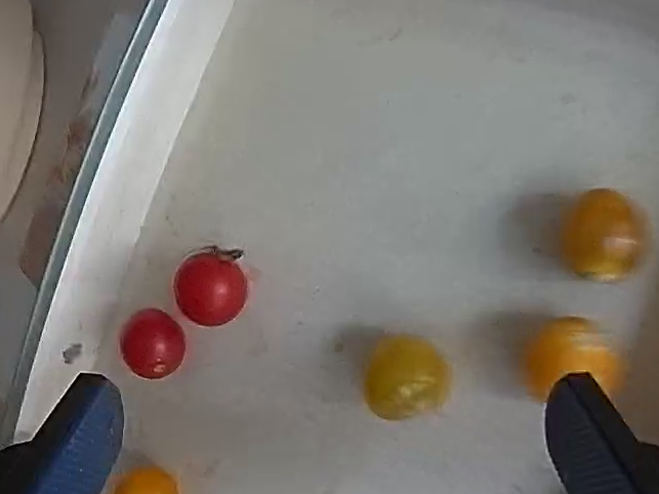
If a scanner bar swept this photo starting at its right side, which would it pass over later, the red tomato @ x=150, y=342 or the yellow tomato @ x=406, y=379? Answer: the red tomato
Suppose the picture is spun 180°: on which side of the red tomato @ x=150, y=342 does the yellow tomato @ x=406, y=379 land, left or right? Answer: left
